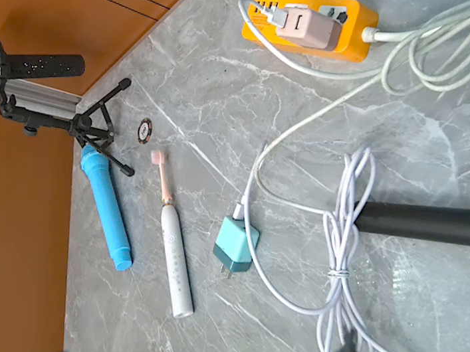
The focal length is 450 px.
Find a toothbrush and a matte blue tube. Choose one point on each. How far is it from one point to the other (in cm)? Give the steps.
Toothbrush: at (176, 265), depth ≈ 56.9 cm
Matte blue tube: at (92, 159), depth ≈ 77.7 cm
Offset in the image plane ≈ 19.3 cm
Depth offset = 77.7 - 56.9 = 20.8 cm
Total distance = sqrt(offset in the image plane^2 + depth offset^2) = sqrt(19.3^2 + 20.8^2) = 28.4 cm
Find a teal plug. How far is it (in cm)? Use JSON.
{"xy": [234, 256], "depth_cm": 47.4}
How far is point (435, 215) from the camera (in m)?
0.335
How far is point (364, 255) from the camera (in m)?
0.392
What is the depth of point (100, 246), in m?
0.781
